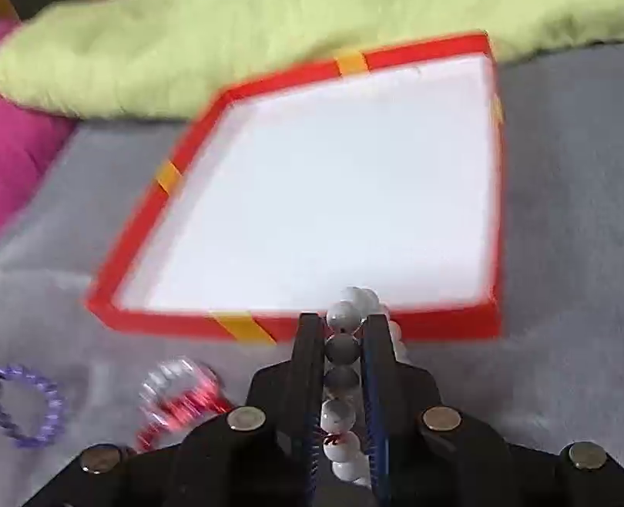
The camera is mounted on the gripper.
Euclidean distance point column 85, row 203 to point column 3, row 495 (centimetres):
31.8
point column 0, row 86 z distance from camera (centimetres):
52.5
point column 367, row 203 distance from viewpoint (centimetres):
28.9
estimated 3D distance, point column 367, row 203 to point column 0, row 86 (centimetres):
56.1
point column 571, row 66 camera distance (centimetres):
31.6
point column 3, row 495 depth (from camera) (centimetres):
24.1
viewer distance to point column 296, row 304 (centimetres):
25.9
